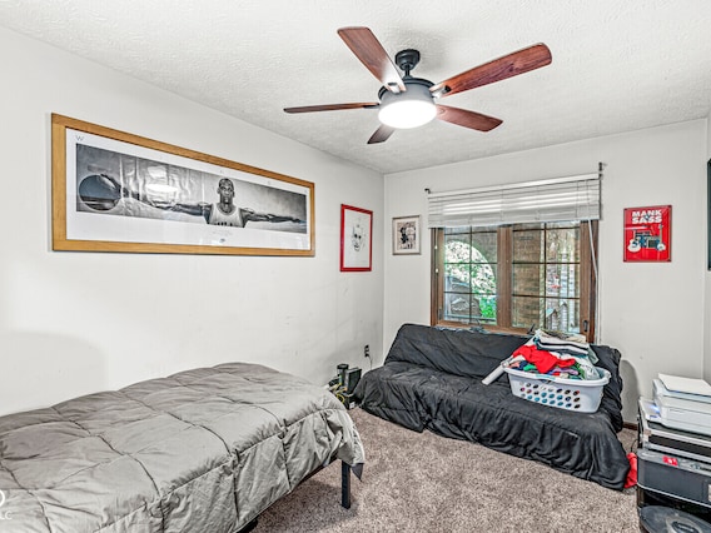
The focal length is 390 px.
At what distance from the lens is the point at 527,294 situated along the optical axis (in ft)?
12.3

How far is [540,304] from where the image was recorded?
368 cm

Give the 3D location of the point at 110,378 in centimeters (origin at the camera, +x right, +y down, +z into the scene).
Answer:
(-138, 63, 212)

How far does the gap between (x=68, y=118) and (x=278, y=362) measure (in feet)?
7.21

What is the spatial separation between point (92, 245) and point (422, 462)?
2442mm

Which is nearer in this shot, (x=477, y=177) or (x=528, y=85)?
(x=528, y=85)

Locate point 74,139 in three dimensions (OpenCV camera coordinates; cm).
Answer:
(-148, -67, 197)

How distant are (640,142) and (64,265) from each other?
4.13 metres

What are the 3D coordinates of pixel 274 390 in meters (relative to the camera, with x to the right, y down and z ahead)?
(-0.43, 0.67, 2.05)

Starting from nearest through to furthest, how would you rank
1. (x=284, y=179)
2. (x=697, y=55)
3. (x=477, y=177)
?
(x=697, y=55), (x=284, y=179), (x=477, y=177)

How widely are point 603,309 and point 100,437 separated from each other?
367 centimetres

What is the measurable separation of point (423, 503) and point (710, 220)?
2.69m

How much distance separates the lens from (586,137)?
11.0 ft

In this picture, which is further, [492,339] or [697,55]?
[492,339]

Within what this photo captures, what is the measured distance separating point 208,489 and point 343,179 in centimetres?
310

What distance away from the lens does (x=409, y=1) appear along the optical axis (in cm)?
160

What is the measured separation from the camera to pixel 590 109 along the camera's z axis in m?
2.75

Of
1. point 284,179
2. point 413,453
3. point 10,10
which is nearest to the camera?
point 10,10

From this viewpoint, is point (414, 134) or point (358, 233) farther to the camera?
point (358, 233)

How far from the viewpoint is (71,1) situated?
1552mm

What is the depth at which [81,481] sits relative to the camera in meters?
1.19

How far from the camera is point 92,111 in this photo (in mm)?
2044

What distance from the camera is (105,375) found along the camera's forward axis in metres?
2.09
